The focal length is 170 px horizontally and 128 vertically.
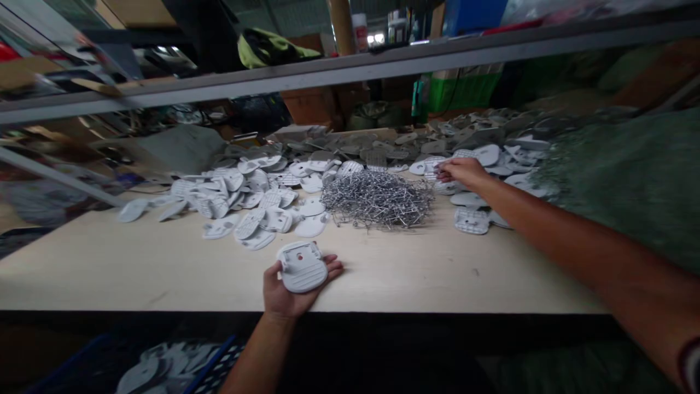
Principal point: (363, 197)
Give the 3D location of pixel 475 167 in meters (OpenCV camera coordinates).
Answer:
(0.249, -0.089, 0.387)

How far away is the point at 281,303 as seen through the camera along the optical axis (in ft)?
1.01

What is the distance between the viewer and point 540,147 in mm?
552

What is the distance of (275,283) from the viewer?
32.3 cm

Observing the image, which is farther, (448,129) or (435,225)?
(448,129)

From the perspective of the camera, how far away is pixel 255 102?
3.16 metres

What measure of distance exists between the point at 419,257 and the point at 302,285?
265 mm

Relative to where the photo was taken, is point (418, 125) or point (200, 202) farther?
point (418, 125)

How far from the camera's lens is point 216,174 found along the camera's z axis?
0.65 m

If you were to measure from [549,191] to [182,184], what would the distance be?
3.916 ft

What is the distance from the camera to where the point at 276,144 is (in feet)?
2.50

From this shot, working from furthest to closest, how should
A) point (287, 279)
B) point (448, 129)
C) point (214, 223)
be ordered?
point (448, 129) > point (214, 223) > point (287, 279)

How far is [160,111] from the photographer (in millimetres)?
664

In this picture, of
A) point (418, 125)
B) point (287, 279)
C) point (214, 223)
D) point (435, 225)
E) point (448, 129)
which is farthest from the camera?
point (418, 125)

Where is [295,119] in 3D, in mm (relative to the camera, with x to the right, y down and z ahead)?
(-977, -1486, 2478)

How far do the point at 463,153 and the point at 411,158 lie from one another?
23.5 cm

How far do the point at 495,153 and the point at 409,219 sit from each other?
42.3cm

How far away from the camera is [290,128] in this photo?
1.04m

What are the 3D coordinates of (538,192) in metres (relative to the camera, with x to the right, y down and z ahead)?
(0.459, -0.018, 0.458)

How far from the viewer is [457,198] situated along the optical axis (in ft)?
1.75

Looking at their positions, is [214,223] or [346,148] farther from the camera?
[346,148]

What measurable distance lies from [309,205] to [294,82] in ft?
1.40

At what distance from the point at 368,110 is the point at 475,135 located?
6.470ft
